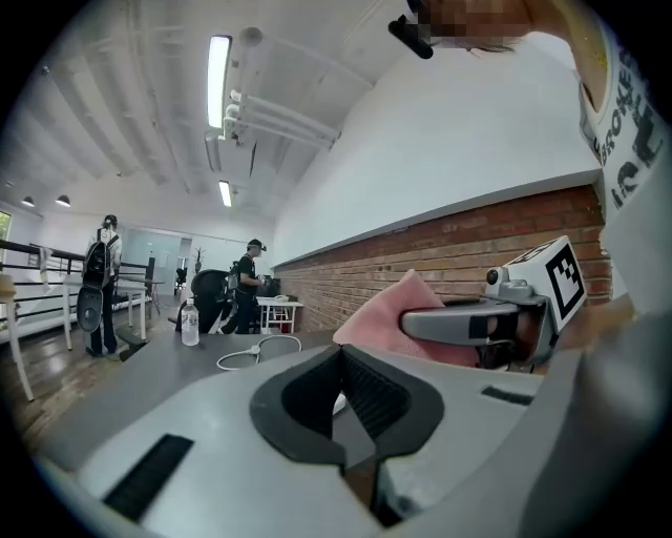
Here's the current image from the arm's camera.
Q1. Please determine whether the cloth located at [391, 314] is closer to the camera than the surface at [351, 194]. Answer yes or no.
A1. yes

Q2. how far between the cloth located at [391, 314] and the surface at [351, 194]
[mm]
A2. Close to 1284 mm.

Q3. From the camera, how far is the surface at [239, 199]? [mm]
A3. Maybe 4008 mm.

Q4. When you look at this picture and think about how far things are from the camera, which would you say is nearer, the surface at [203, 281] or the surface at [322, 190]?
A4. The surface at [203, 281], by the look of it.

